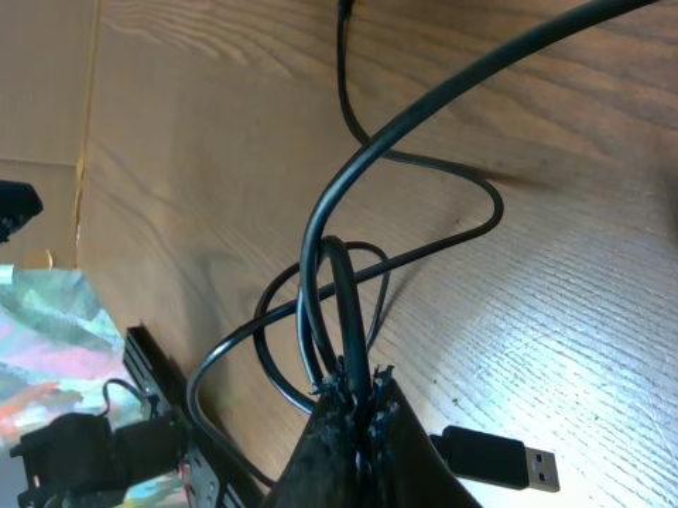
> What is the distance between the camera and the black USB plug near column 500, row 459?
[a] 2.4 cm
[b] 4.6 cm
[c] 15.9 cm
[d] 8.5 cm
[c] 15.9 cm
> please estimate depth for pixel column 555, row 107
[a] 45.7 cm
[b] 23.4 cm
[b] 23.4 cm
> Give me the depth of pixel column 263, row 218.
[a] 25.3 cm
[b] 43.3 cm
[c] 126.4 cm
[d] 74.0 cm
[b] 43.3 cm
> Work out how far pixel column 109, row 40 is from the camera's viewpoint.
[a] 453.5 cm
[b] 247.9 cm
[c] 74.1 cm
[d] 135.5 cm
[c] 74.1 cm
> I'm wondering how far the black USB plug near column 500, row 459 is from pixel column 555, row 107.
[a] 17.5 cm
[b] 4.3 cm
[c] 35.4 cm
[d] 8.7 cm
[a] 17.5 cm
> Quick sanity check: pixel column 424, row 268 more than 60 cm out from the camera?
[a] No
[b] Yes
[a] No
